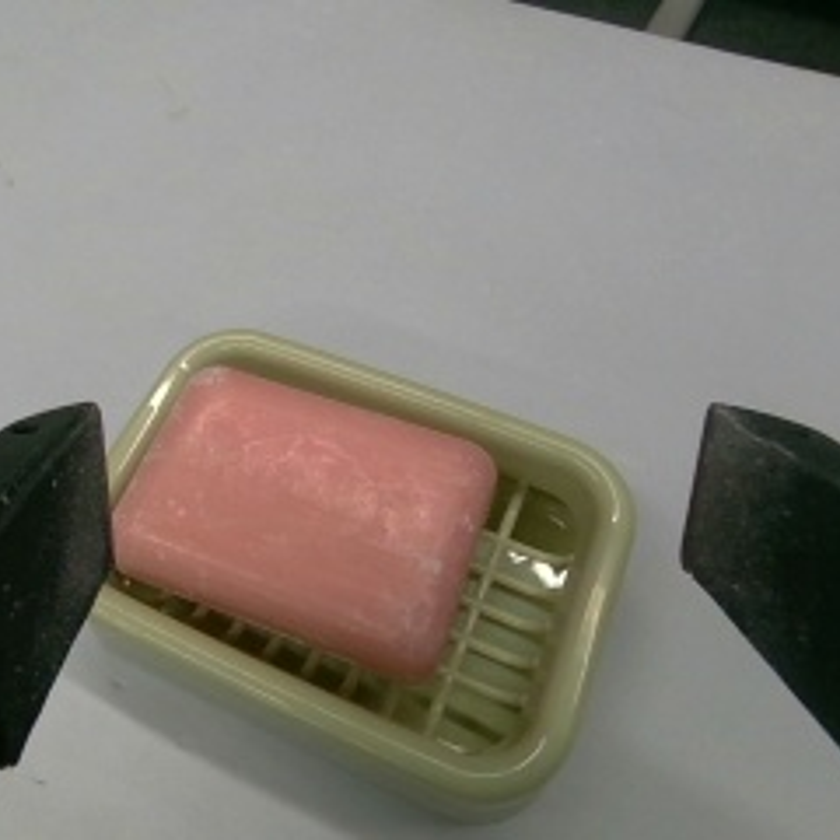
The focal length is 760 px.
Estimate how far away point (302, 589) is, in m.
0.155
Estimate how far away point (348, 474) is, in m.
0.165
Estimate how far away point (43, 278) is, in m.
0.262
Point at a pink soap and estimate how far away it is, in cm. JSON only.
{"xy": [302, 509], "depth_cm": 16.2}
